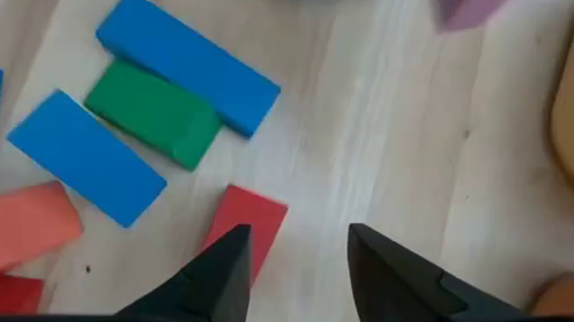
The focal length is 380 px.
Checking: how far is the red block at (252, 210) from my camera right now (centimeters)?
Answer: 16.8 centimetres
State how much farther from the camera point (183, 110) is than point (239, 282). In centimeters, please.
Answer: 8.9 centimetres
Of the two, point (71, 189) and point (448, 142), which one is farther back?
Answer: Point (448, 142)
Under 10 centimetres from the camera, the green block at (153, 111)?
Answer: No
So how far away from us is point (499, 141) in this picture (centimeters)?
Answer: 22.9 centimetres
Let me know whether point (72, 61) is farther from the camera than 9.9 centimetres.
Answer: Yes
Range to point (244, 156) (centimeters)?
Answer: 19.4 centimetres
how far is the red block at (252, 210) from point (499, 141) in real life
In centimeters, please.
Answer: 15.7 centimetres
